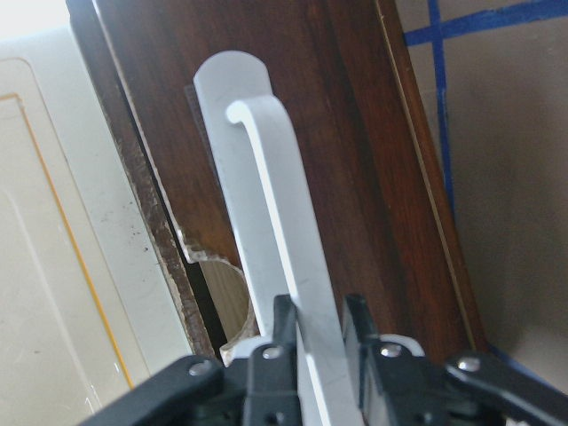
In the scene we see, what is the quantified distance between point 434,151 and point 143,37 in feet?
0.68

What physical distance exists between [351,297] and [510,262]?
17.7 cm

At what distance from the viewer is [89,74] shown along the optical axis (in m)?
0.24

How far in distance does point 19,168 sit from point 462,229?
291 millimetres

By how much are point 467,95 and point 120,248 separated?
233 mm

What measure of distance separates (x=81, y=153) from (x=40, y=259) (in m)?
0.07

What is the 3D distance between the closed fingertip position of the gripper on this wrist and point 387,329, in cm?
15.3

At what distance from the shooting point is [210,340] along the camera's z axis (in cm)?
25.9

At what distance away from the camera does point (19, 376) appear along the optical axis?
0.24m

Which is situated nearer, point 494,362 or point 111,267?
point 494,362

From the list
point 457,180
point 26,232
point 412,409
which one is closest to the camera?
point 412,409

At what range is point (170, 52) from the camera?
0.819 feet

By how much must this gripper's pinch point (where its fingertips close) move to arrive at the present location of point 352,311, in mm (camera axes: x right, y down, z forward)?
(9, -6, -23)

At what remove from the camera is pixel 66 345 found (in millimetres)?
243

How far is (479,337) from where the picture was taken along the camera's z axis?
1.040 feet

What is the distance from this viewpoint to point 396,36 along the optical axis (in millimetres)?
291

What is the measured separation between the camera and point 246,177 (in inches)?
6.24

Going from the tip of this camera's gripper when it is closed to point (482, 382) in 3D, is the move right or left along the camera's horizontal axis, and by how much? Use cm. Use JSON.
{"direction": "right", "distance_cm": 3.3}

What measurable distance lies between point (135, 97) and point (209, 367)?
7.51 inches

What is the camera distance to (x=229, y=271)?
25.8 centimetres

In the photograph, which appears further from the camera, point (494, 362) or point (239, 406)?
point (494, 362)

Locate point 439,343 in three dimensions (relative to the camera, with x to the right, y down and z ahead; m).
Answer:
(0.110, 0.097, 0.307)

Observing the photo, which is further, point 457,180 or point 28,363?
point 457,180

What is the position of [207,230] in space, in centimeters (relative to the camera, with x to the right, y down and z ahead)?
(-5.2, 1.1, 25.6)

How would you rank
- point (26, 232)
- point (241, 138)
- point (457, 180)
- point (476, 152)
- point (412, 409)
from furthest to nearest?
point (457, 180) > point (476, 152) > point (26, 232) > point (241, 138) > point (412, 409)

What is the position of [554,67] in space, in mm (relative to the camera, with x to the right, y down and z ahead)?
(129, -71, 203)

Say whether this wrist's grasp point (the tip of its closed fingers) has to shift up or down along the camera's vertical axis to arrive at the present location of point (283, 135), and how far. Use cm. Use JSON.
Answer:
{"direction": "up", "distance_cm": 6.3}
